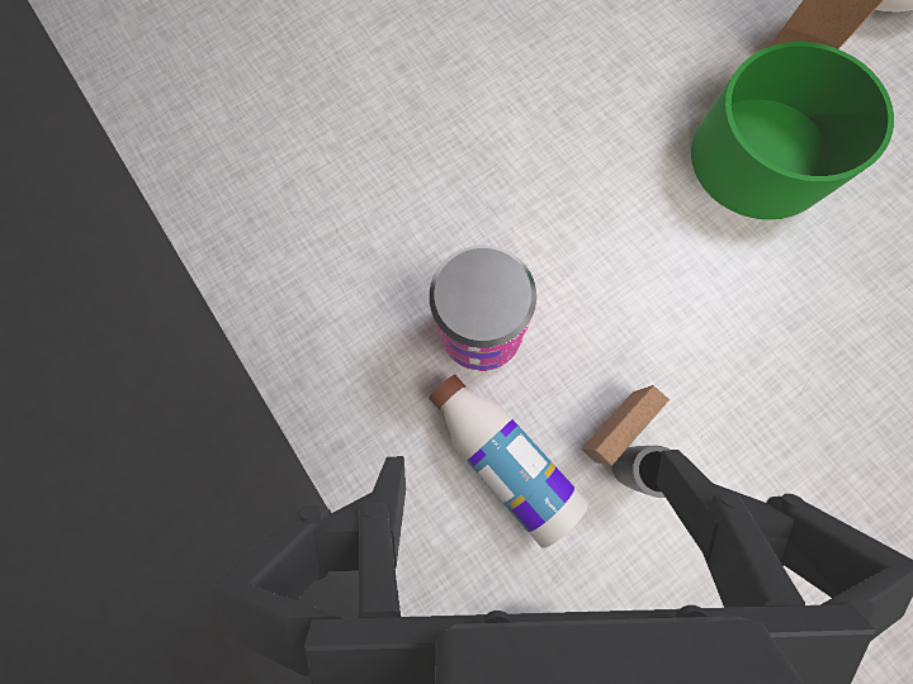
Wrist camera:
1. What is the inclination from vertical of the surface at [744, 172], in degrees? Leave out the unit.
0
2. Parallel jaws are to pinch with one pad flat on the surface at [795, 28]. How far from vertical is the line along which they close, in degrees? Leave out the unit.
90
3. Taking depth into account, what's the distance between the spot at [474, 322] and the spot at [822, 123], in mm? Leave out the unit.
409
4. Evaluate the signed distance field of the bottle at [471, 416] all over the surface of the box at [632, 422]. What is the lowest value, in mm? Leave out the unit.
28
